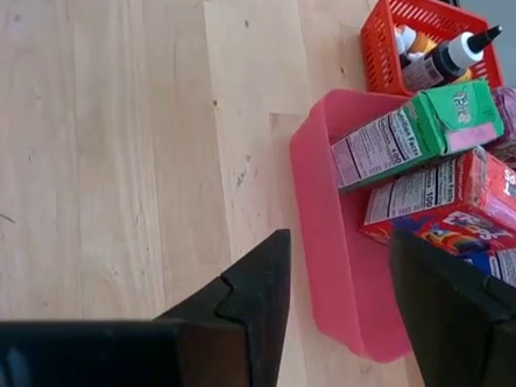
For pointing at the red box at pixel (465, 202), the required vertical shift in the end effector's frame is down.
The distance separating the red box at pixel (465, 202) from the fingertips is 6.0in.
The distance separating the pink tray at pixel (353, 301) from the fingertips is 5.5in.
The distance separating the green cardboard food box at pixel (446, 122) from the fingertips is 6.2in.
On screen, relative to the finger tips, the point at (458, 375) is lower.
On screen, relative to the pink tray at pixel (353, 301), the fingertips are higher.
